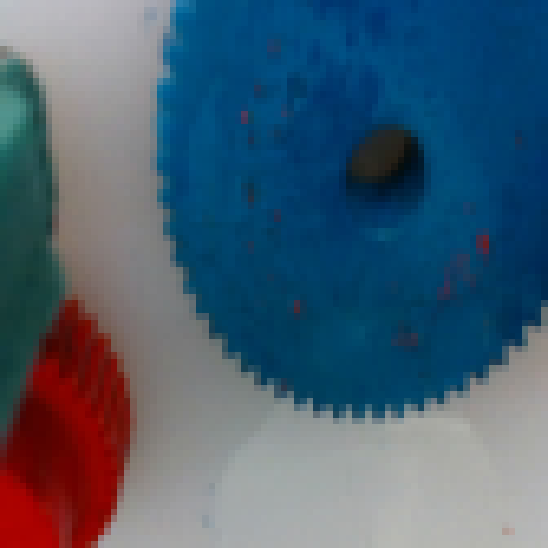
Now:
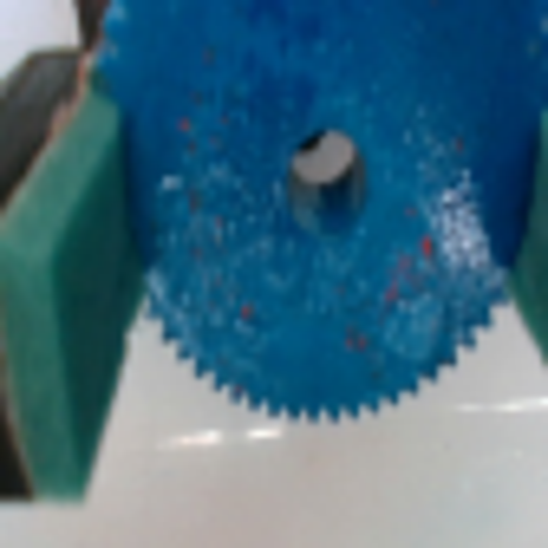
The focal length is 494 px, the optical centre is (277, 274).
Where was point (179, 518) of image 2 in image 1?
out of view
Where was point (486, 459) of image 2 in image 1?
out of view
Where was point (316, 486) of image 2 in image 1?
out of view
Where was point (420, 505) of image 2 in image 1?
out of view
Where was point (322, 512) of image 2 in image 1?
out of view
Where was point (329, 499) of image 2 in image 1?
out of view
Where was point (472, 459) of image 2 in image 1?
out of view
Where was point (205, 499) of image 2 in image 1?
out of view
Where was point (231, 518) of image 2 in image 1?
out of view
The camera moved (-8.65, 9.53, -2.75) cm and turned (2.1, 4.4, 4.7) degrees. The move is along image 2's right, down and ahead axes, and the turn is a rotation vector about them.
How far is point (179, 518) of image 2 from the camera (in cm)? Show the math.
Match in image 1: out of view, so can't triangulate
Depth by eye ≈ 44.3 cm
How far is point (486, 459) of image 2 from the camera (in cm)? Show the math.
Match in image 1: out of view, so can't triangulate
Depth by eye ≈ 43.7 cm
